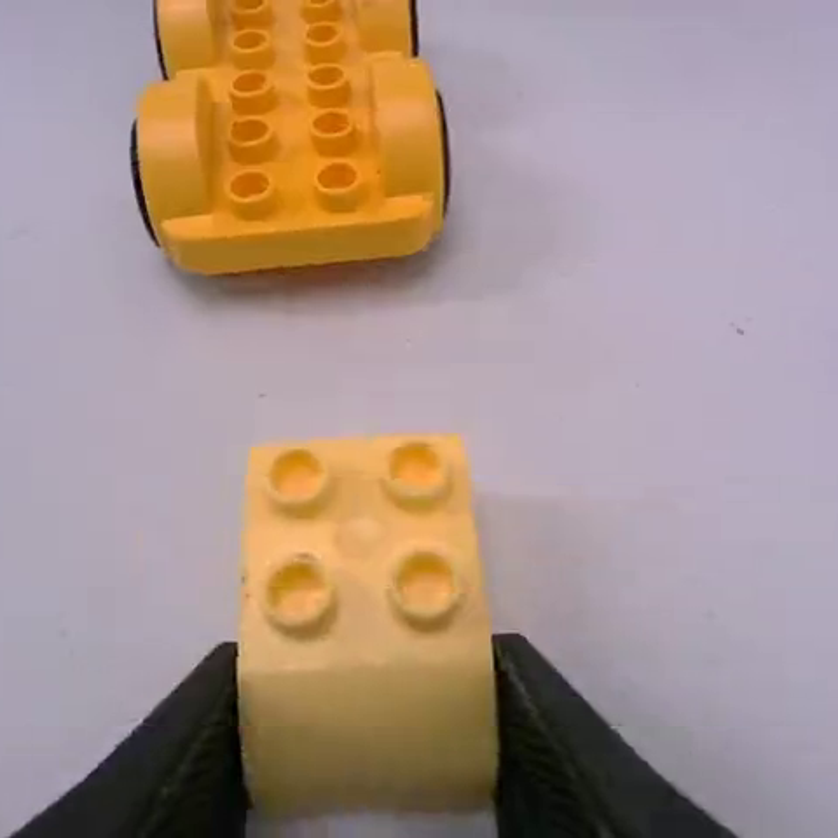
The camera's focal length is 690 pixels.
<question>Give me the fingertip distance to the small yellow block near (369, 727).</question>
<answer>15 millimetres</answer>
